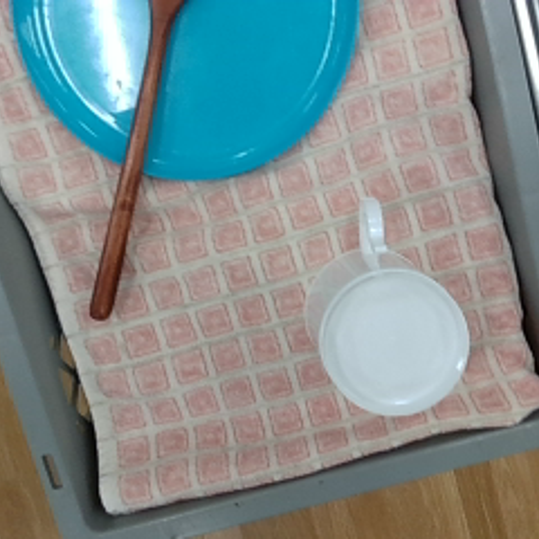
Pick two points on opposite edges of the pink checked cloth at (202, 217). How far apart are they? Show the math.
Actual size ≈ 25.4 cm
Endpoints: (39, 257), (485, 150)
Size in pixels = √((485 − 39)² + (257 − 150)²) = 459 px
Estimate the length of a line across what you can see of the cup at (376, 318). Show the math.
Actual size ≈ 6.1 cm
Endpoints: (323, 361), (429, 278)
Size in pixels = √((429 − 323)² + (361 − 278)²) = 135 px
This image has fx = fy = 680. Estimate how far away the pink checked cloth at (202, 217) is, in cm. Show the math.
Depth = focal length × actual size ÷ size in pixels = 680 × 25.4 ÷ 459 = 37.6 cm
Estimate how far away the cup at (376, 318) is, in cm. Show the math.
Depth = focal length × actual size ÷ size in pixels = 680 × 6.1 ÷ 135 = 30.7 cm
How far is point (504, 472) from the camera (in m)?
0.502
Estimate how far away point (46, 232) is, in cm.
38.7
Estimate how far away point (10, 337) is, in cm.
36.1
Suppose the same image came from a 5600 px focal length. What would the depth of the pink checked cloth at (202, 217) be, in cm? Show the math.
Depth = focal length × actual size ÷ size in pixels = 5600 × 25.4 ÷ 459 = 309.9 cm
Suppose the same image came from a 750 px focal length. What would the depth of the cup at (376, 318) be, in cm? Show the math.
Depth = focal length × actual size ÷ size in pixels = 750 × 6.1 ÷ 135 = 33.9 cm
